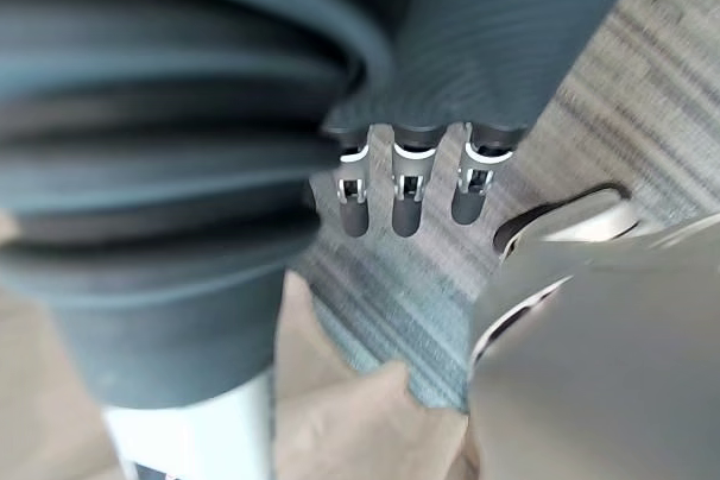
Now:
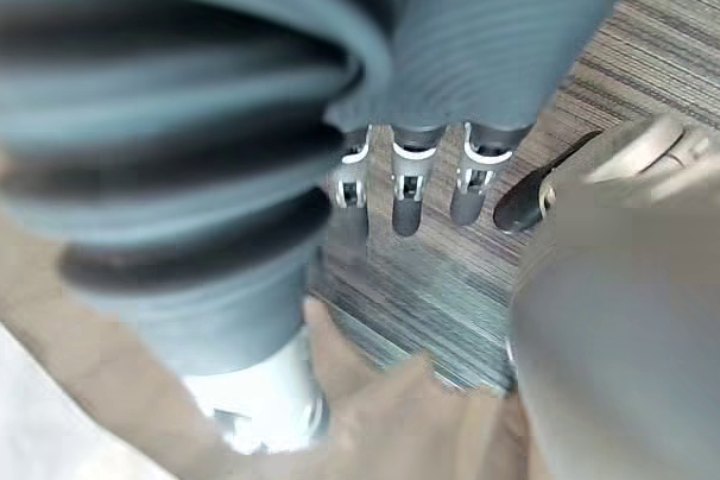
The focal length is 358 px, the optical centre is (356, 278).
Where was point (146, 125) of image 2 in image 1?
moved
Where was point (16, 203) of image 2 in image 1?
moved
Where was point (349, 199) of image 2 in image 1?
on the gripper
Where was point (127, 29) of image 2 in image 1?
on the gripper
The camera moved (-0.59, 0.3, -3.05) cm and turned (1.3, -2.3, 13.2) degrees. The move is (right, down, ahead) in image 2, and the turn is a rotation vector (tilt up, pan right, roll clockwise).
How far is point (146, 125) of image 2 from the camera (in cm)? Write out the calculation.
Match in image 1: it moved, so can't triangulate
Estimated depth: about 4.5 cm
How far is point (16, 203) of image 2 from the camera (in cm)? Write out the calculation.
Match in image 1: it moved, so can't triangulate
Estimated depth: about 4.8 cm
